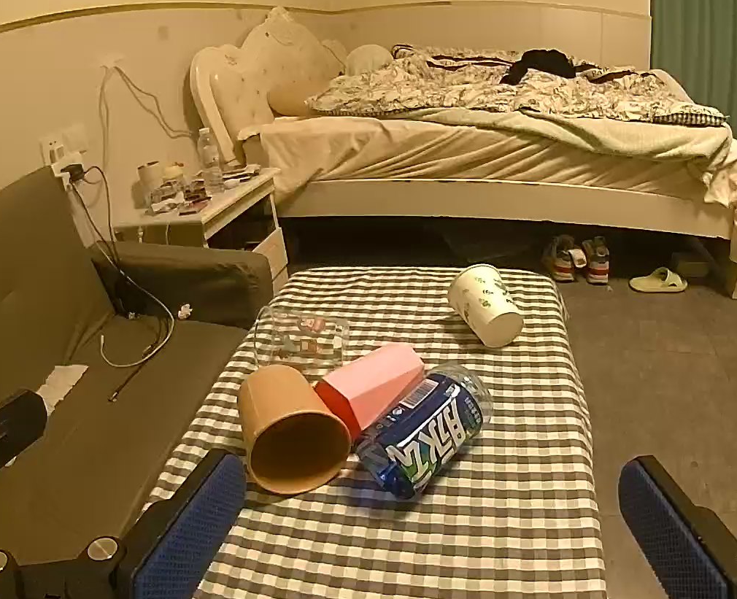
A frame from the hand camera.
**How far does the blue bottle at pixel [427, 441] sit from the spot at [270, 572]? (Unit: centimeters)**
16.4 centimeters.

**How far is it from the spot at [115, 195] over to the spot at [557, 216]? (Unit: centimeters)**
148.9 centimeters.

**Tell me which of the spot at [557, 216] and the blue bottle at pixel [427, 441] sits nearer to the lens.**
The blue bottle at pixel [427, 441].

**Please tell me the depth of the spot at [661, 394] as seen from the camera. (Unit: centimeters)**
101.8 centimeters.

